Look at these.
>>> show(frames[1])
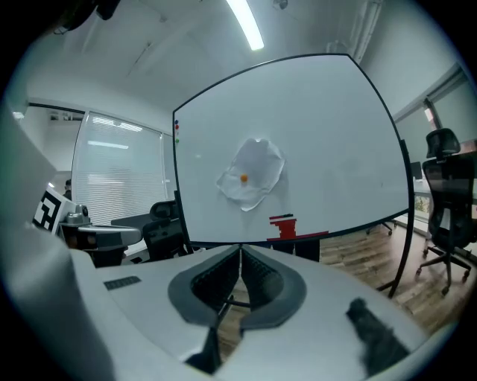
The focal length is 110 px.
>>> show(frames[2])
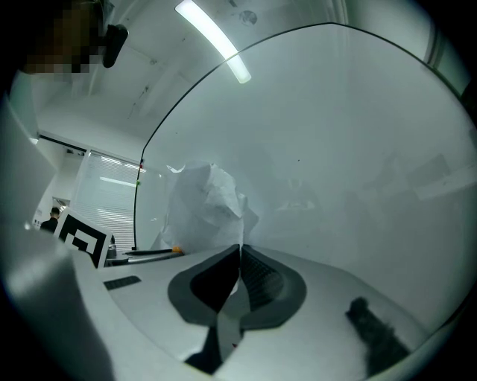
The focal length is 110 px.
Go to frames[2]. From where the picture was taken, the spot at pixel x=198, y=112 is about 10.1 inches away.
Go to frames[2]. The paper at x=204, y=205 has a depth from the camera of 5.9 inches.
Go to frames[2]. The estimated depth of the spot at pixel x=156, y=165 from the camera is 13.4 inches.
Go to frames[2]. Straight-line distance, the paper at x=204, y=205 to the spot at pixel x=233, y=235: 2.2 inches.
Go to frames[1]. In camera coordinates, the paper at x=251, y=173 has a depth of 18.1 inches.
